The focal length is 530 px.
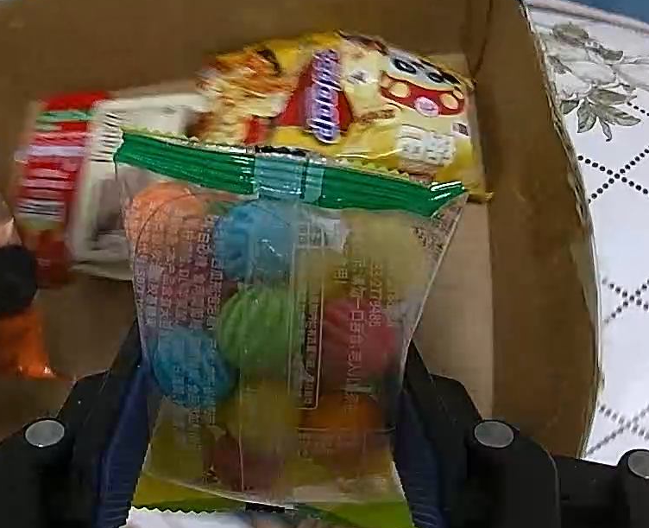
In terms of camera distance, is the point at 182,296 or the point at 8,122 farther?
the point at 8,122

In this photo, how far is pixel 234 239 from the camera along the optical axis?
0.303 feet

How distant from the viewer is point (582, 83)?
271 millimetres

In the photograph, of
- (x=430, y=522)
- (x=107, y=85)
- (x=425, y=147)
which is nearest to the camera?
(x=430, y=522)

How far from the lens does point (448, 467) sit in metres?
0.08

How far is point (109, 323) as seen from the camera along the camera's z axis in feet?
0.91

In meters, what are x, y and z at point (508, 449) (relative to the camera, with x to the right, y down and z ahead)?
(0.029, 0.030, 0.078)

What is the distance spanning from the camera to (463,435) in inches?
3.35

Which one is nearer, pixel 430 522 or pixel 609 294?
pixel 430 522

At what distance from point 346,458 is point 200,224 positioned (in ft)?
0.18

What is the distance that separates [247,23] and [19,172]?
0.18 m

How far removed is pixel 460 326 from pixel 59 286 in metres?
0.22

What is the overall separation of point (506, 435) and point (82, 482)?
6.6 centimetres

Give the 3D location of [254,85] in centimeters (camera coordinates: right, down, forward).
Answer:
(-3.6, -9.2, 26.4)

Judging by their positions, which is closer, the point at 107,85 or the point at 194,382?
the point at 194,382

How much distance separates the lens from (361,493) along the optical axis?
10.6 cm

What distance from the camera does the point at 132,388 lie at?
0.09 meters

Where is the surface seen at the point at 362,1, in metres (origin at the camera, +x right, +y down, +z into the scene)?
(0.022, -0.131, 0.247)

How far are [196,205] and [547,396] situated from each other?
0.483ft

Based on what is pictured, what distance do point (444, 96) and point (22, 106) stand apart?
10.75 inches

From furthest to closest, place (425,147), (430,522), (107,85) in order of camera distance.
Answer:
(107,85), (425,147), (430,522)

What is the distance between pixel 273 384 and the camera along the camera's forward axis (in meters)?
0.10

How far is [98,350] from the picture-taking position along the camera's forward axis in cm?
27.3
